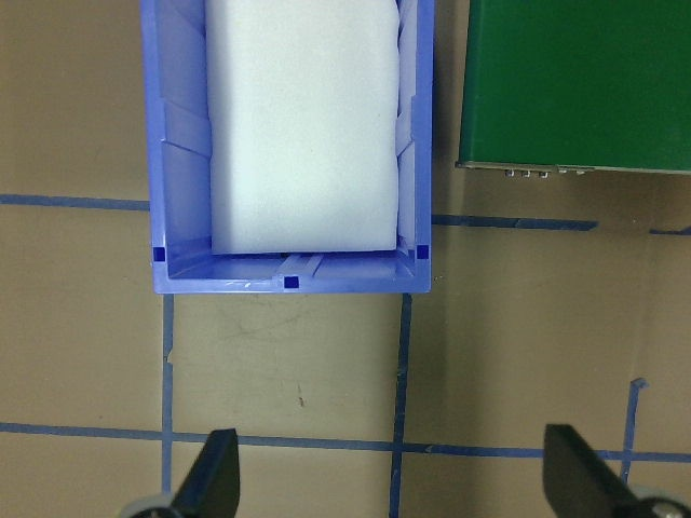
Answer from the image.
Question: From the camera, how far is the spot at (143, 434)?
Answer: The spot at (143, 434) sits about 515 mm away.

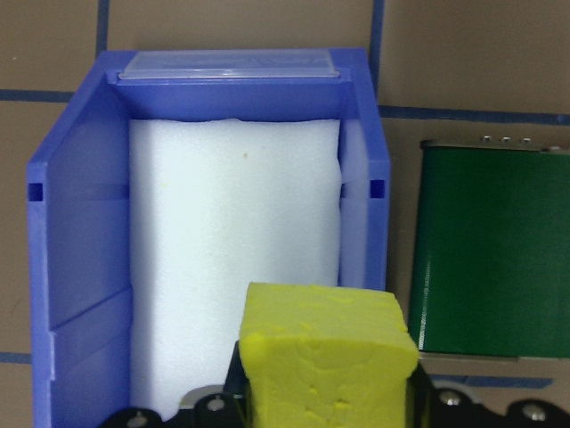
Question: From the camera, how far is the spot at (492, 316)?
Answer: The spot at (492, 316) sits about 300 mm away.

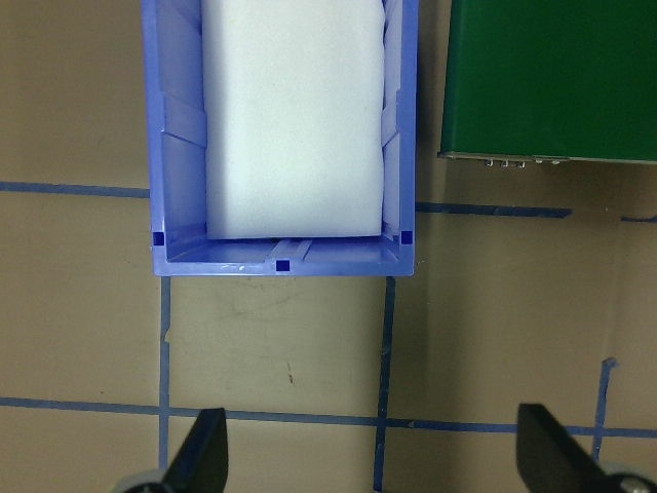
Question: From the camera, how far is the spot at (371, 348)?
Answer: The spot at (371, 348) sits about 508 mm away.

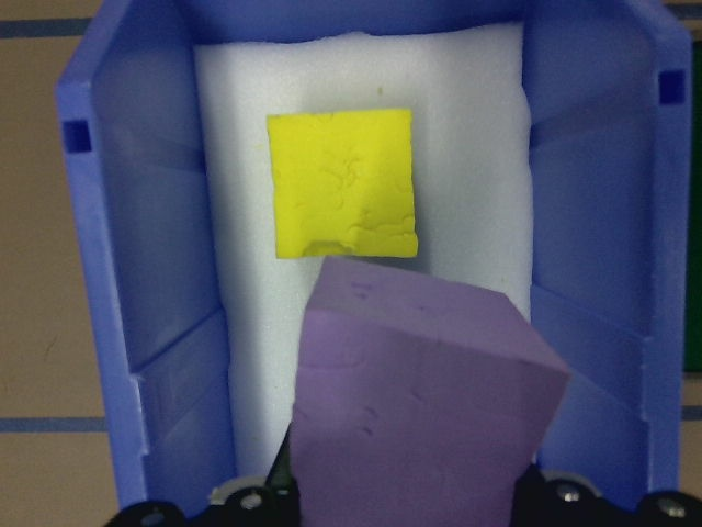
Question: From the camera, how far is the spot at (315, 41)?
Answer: The spot at (315, 41) sits about 262 mm away.

